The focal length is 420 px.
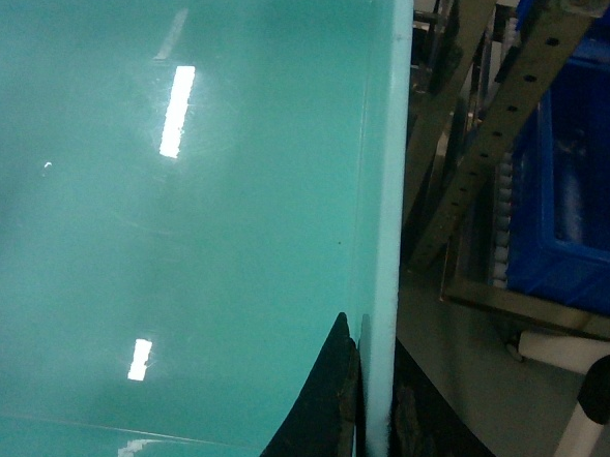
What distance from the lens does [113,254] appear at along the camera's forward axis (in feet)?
0.60

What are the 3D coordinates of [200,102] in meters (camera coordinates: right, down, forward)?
(-0.048, -0.058, 0.194)

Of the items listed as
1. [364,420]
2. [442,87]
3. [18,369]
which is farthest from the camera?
[442,87]

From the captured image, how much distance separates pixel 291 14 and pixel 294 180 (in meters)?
0.08

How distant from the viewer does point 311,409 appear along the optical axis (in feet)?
0.22

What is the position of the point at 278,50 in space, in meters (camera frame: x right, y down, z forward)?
(-0.012, -0.083, 0.194)

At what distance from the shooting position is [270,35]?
7.72 inches

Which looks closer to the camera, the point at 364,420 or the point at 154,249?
the point at 364,420

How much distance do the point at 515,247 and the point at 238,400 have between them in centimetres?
72.1

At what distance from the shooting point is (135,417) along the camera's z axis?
165 mm

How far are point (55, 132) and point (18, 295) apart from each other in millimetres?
75

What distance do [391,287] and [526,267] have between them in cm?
69.2

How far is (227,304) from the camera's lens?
0.17m

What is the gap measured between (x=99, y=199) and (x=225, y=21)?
0.10 meters

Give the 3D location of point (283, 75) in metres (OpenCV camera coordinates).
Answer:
(-0.010, -0.070, 0.192)

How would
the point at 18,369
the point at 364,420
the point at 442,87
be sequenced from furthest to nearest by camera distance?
the point at 442,87, the point at 18,369, the point at 364,420

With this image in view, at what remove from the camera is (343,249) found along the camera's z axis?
6.93 inches

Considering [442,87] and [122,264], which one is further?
[442,87]

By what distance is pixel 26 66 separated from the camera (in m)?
0.21

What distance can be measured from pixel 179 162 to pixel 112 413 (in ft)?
0.35

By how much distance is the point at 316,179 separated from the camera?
0.18 m

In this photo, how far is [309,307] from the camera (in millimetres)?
169

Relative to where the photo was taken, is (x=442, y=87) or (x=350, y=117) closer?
(x=350, y=117)
